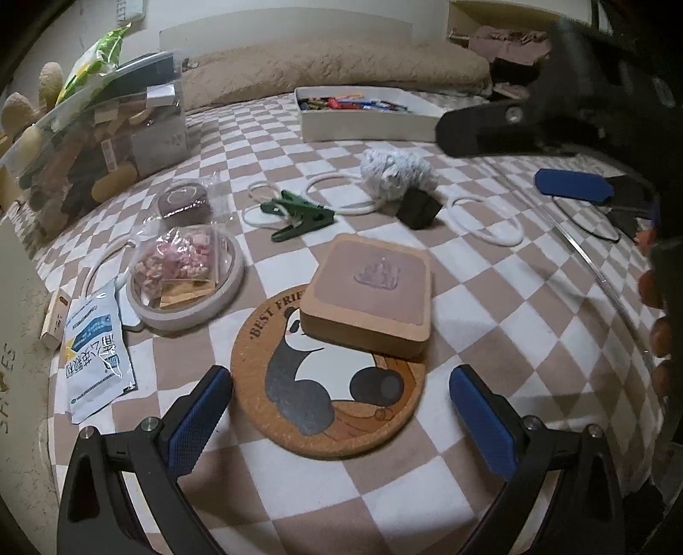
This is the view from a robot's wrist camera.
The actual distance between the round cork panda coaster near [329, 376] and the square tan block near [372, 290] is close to 5 cm.
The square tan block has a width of 6 cm.
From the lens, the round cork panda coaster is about 11 cm away.
